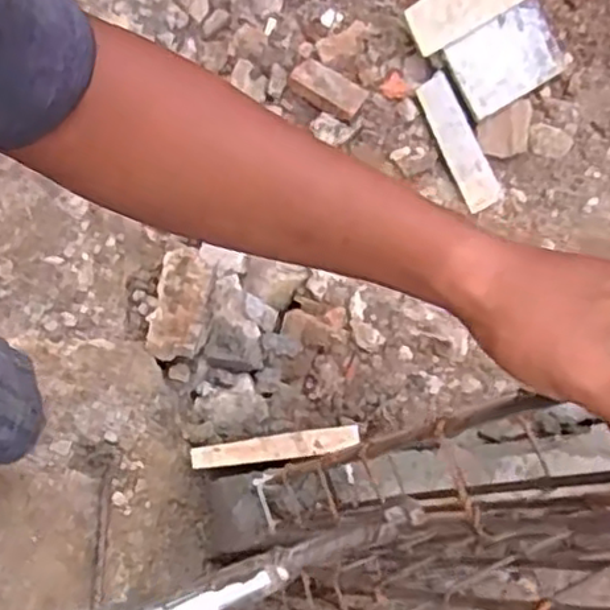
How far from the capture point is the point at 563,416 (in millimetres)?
1552

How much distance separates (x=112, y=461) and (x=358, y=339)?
513 mm

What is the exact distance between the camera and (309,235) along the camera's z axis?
1.314 ft

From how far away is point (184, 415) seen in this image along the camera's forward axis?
149.9 cm

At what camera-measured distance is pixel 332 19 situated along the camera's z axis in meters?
1.696

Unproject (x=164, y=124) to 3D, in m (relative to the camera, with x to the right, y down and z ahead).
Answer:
(-0.071, -0.090, 0.389)

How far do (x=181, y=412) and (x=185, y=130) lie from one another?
116.0 centimetres

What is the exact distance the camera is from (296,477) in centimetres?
128.3

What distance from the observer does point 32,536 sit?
4.294 feet

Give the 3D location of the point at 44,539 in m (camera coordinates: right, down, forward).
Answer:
(-0.449, 0.402, 1.313)

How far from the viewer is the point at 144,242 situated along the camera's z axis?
1.566 m

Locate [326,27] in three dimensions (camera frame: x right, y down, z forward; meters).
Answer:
(0.036, -0.582, 1.696)

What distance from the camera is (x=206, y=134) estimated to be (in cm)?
39.2

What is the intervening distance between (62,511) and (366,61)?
3.529ft

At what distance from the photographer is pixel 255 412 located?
4.849ft

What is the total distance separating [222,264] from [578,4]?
90.5 centimetres

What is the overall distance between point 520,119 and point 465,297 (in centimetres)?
140.8
